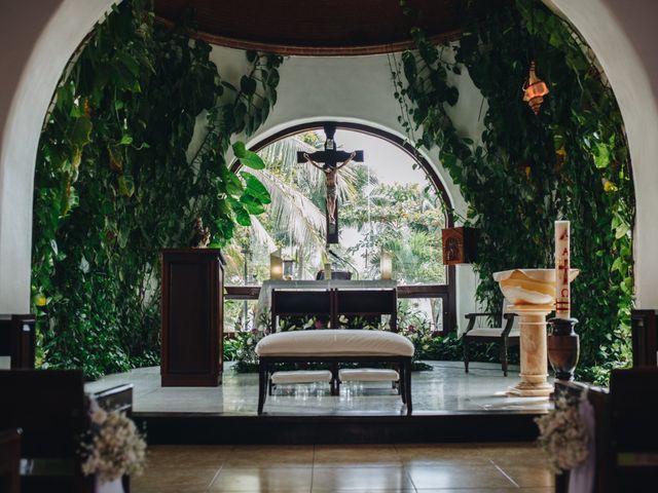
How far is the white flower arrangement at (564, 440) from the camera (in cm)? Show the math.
Endpoints: (555, 400), (571, 469)
Actual size ≈ 23.3 cm
Size in pixels = sqrt((571 - 555)^2 + (469 - 400)^2) = 71 px
Focal length ≈ 750 px
Depth = focal length * actual size / size in pixels = 750 * 23.3 / 71 = 246.1 cm
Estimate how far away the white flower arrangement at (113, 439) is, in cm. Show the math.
Endpoints: (96, 400), (96, 492)
Actual size ≈ 28.9 cm
Size in pixels = 492 - 400 = 92 px
Depth = focal length * actual size / size in pixels = 750 * 28.9 / 92 = 235.6 cm
